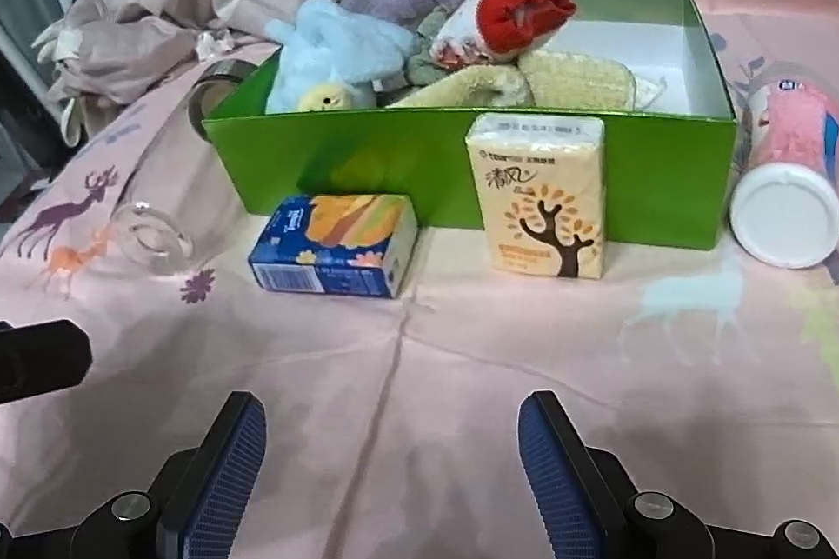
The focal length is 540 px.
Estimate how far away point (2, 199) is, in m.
1.490
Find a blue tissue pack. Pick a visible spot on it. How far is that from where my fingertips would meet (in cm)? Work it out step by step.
Where the fingertips would meet: at (398, 411), depth ≈ 12.9 cm
Blue tissue pack: at (334, 247), depth ≈ 24.6 cm
Forward = object depth - fingertip depth = 24.6 - 12.9 = 11.7 cm
Right of the fingertips ≈ -2.9 cm
Down from the fingertips ≈ -4.4 cm
Total distance = √(forward² + right² + down²) = √(11.7² + (-2.9)² + (-4.4)²) = 12.8 cm
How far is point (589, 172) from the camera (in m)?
0.187
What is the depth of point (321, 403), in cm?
21.2
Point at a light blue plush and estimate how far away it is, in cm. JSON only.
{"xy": [339, 50], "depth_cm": 27.7}
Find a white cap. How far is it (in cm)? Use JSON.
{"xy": [788, 219], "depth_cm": 18.8}
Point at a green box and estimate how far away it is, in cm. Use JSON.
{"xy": [356, 163], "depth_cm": 26.4}
